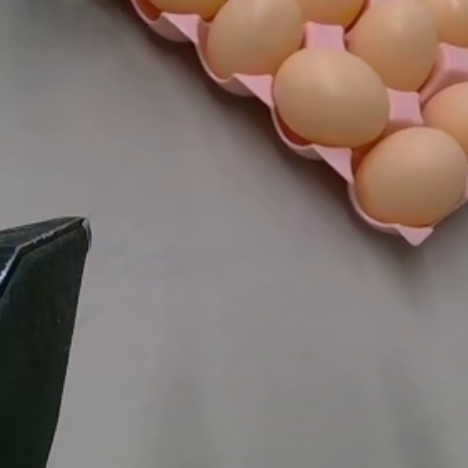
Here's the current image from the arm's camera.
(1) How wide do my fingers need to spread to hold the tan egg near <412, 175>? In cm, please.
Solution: 4.3cm
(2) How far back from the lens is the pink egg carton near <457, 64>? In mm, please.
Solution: 298mm
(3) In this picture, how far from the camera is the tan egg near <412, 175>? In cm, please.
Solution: 25.8cm
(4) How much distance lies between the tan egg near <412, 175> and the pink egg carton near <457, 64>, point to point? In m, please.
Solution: 0.073m
